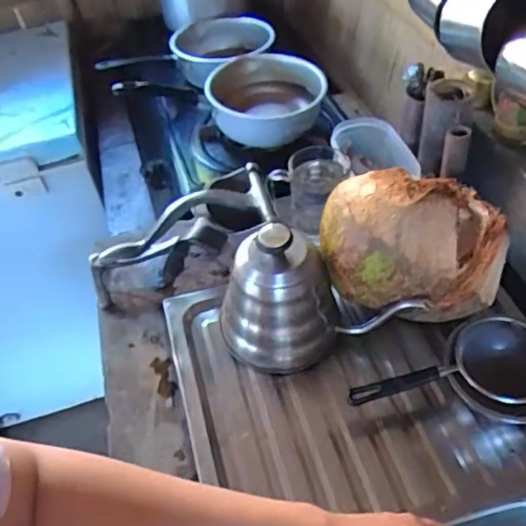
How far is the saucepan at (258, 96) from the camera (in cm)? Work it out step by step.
Edge pixels: (203, 93), (327, 93)
True size ~ 21.0 cm
Size in the image = 327 - 203 = 124 px
Focal length ~ 560 px
Distance = focal length * true size / size in the image = 560 * 21.0 / 124 = 94.8 cm
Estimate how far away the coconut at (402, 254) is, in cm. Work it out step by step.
Edge pixels: (320, 243), (509, 243)
True size ~ 20.7 cm
Size in the image = 509 - 320 = 189 px
Distance = focal length * true size / size in the image = 560 * 20.7 / 189 = 61.3 cm
